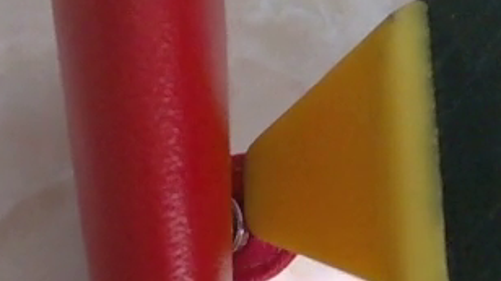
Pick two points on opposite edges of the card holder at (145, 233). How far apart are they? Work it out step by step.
Real span: about 1.4 cm
Edge pixels: (82, 218), (231, 209)
Span in the image = sqrt((231 - 82)^2 + (218 - 209)^2) = 149 px
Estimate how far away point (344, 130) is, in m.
0.080
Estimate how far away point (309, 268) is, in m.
0.163
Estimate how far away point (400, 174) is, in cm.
7.0
